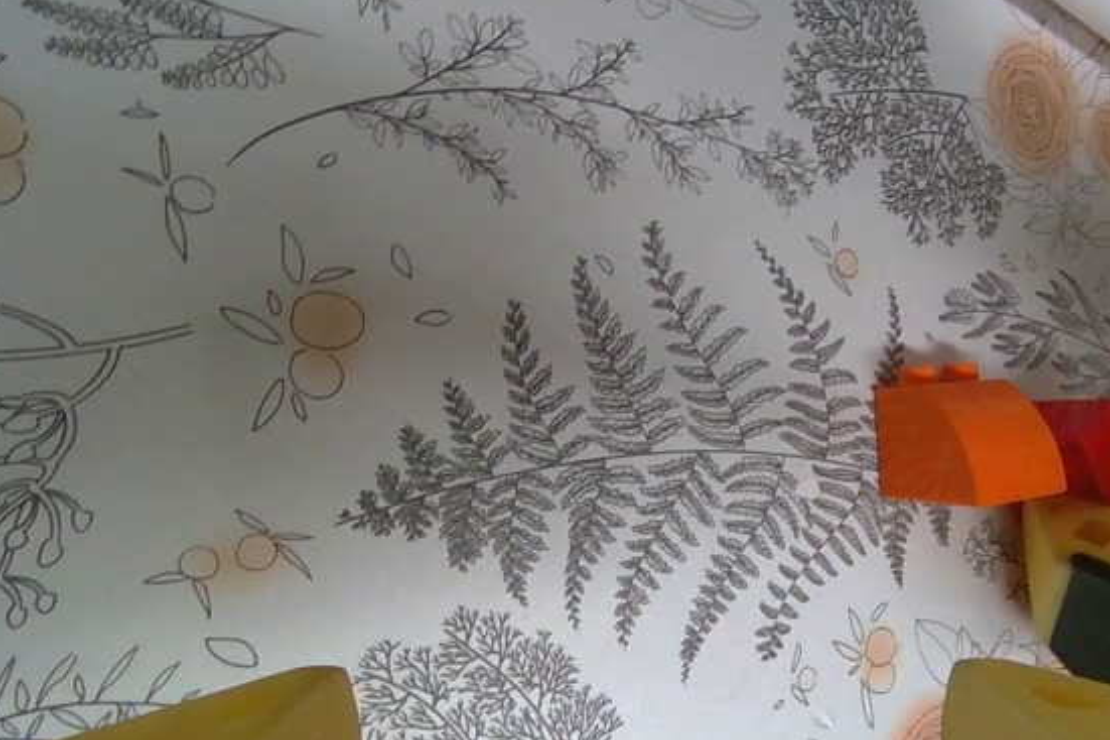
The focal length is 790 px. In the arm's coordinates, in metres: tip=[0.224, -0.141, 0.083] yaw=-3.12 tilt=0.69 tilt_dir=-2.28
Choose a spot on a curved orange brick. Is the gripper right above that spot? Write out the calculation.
Curved orange brick: at (969, 444)
Spot straight below the gripper: (480, 597)
Offset right in the image ~ 0.108 m
Offset up in the image ~ 0.030 m
Image right, in the arm's axes = (cos(yaw), sin(yaw)) = (cos(-3.12), sin(-3.12)) = (-1.000, -0.022)
Image up, in the arm's axes = (-sin(yaw), cos(yaw)) = (0.022, -1.000)
Move = offset right * image right + offset up * image up = 0.108 * (-1.000, -0.022) + 0.030 * (0.022, -1.000) = (-0.107, -0.032) m
Goal = tip + move = (0.224, -0.141) + (-0.107, -0.032) = (0.117, -0.173) m
Distance to move = sqrt((-0.107)**2 + (-0.032)**2) = 0.112 m
Lined up (within 0.02 m)? 0.112 >= 0.02, so no
